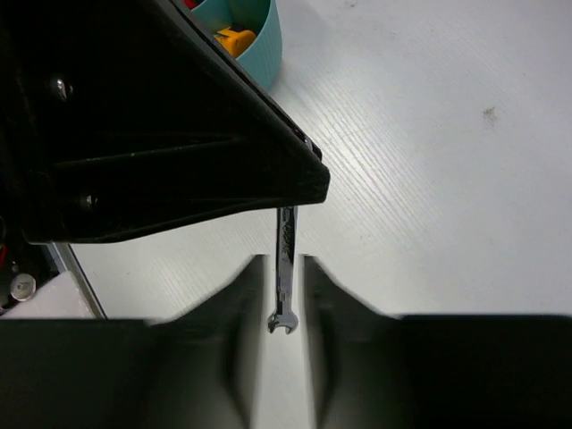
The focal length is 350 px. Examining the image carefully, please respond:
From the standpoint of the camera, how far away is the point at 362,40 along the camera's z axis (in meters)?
0.38

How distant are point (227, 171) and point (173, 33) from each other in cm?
3.8

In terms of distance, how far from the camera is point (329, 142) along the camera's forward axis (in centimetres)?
36.6

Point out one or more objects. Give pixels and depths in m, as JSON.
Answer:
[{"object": "teal bowl", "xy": [264, 45], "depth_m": 0.304}, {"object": "small silver wrench", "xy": [285, 241], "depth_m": 0.140}]

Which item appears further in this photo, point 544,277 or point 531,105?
point 531,105

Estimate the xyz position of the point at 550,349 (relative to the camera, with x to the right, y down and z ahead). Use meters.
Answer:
(0.024, 0.012, 0.031)

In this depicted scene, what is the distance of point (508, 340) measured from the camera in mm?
32

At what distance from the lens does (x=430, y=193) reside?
341mm

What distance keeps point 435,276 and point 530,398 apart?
32.4 centimetres

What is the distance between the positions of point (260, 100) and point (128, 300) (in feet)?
1.08

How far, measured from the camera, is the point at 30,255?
1.244 feet

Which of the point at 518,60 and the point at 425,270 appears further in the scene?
the point at 518,60

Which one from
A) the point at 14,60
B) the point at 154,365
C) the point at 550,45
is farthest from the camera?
the point at 550,45

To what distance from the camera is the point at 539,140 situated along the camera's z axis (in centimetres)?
33.7

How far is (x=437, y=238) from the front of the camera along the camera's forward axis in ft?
1.09

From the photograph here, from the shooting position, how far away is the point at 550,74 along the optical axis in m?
0.35

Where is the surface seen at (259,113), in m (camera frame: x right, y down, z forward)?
(-0.006, -0.027, 0.095)

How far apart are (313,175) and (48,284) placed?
15.08 inches
